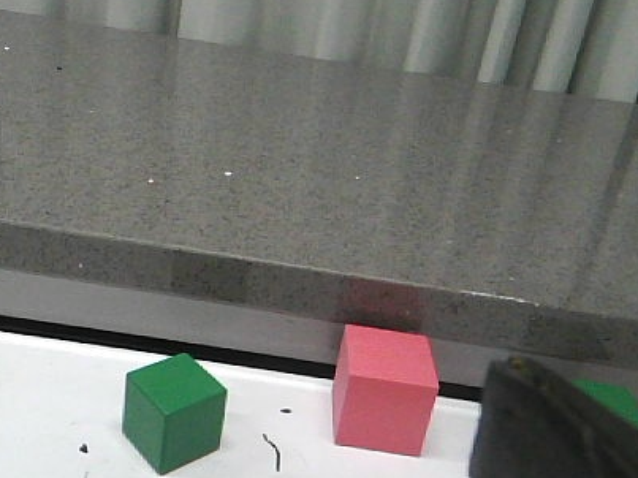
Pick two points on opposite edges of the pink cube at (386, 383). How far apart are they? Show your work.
Actual span ≈ 8.0 cm
Opposite edges: (376, 448), (394, 332)
Span in the image = √((394 − 376)² + (448 − 332)²) = 117 px
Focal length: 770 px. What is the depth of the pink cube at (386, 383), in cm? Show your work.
Distance from the camera = focal length × actual span ÷ span in the image = 770 × 8.0 ÷ 117 = 52.6 cm
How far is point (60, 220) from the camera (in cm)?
57.7
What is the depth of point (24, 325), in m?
0.609
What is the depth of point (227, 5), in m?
1.111
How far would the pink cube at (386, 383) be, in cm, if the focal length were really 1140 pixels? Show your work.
Distance from the camera = focal length × actual span ÷ span in the image = 1140 × 8.0 ÷ 117 = 77.9 cm
